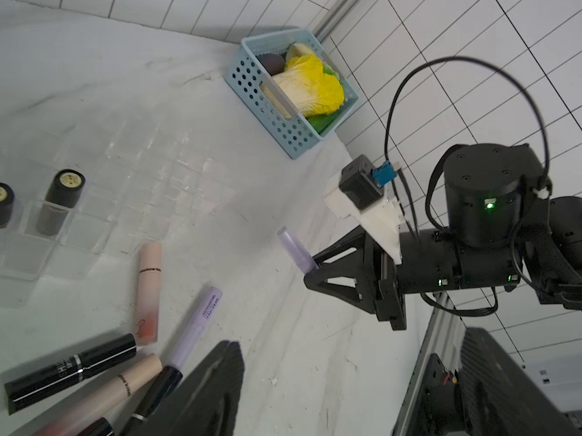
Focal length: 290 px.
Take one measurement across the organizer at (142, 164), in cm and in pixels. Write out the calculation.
Real size ≈ 14.3 cm
Edges: (53, 133), (74, 278)
Size in the image = √((74 − 53)² + (278 − 133)²) = 147 px
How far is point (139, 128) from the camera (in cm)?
37.1
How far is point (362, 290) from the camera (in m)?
0.271
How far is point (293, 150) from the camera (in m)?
0.547
